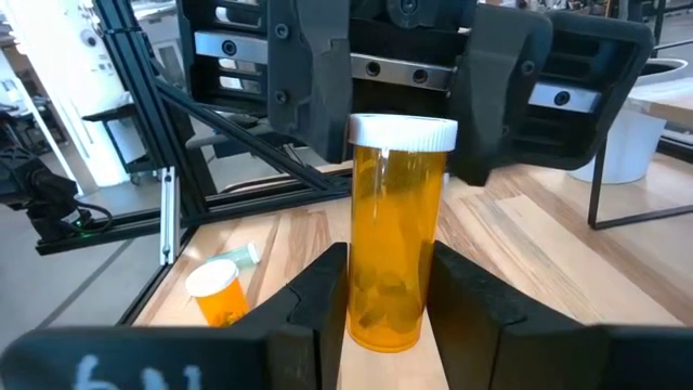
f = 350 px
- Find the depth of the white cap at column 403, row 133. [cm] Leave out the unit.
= 8.2
